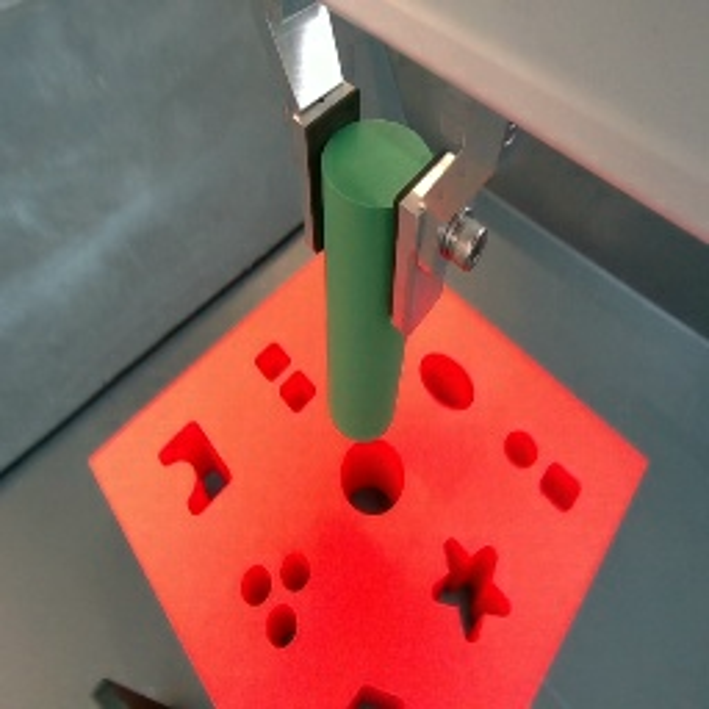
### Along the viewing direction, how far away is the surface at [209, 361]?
The camera is 278 millimeters from the surface at [209, 361].

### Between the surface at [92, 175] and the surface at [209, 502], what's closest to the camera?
The surface at [209, 502] is closer.

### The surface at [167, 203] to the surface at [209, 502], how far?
approx 192 millimeters

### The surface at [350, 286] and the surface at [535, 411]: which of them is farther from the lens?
The surface at [535, 411] is more distant.

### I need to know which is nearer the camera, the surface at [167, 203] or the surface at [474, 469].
The surface at [474, 469] is closer.

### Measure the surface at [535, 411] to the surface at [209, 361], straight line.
roughly 205 millimeters

